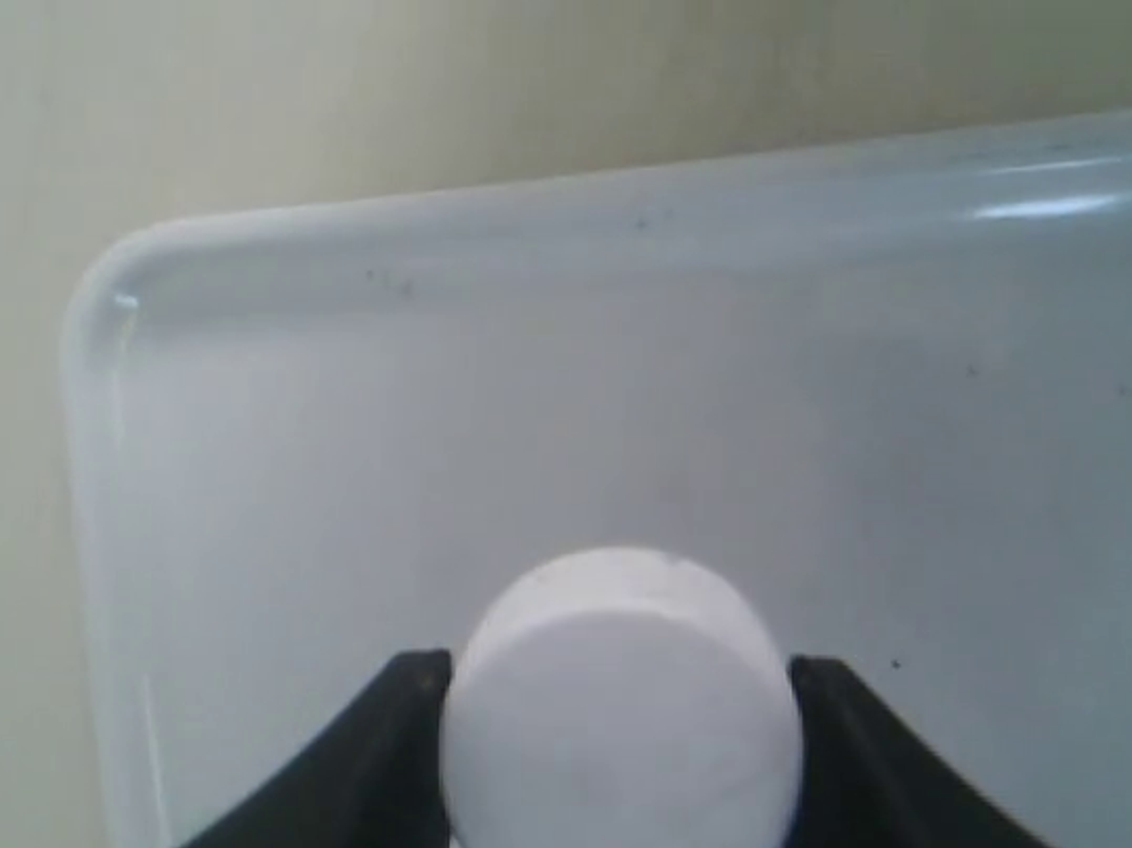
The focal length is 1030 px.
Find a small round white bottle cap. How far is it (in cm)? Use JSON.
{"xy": [624, 744], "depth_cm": 10.0}
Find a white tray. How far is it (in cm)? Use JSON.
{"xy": [950, 389], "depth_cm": 17.9}
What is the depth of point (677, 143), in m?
0.186
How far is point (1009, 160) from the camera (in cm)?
17.0
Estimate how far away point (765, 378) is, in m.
0.186
